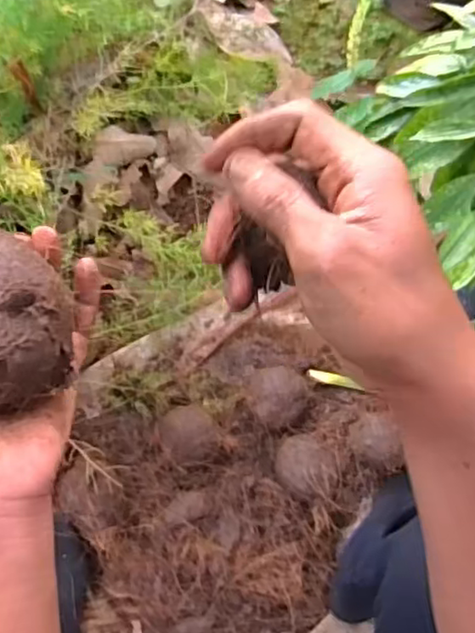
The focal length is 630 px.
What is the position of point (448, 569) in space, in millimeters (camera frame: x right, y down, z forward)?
(94, 115, 290)

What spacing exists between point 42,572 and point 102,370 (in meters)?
0.541

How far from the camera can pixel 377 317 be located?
9.25 inches

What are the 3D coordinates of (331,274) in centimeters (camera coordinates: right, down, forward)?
(3.3, -1.4, 23.4)

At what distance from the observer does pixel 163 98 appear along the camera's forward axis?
2.511 ft

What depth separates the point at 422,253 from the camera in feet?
0.810

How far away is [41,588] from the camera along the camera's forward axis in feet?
0.849

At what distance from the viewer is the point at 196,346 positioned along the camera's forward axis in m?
0.821

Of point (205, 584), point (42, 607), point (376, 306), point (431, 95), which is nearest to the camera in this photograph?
point (376, 306)

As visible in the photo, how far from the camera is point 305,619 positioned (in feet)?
2.380

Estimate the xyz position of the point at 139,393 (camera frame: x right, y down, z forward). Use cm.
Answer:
(-12.2, 9.7, 76.6)

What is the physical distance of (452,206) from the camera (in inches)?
23.88

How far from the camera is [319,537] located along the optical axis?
2.391ft

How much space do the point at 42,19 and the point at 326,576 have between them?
0.690m

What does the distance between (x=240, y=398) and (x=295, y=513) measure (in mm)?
152

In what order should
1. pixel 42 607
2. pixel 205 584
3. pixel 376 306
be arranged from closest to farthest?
pixel 376 306 < pixel 42 607 < pixel 205 584

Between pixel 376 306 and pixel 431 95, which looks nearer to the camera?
pixel 376 306

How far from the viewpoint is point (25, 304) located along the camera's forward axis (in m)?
0.247

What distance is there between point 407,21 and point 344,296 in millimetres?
879

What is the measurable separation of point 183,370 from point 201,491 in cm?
15.6

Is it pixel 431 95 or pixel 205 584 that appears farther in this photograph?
pixel 205 584

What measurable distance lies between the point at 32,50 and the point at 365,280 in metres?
0.570
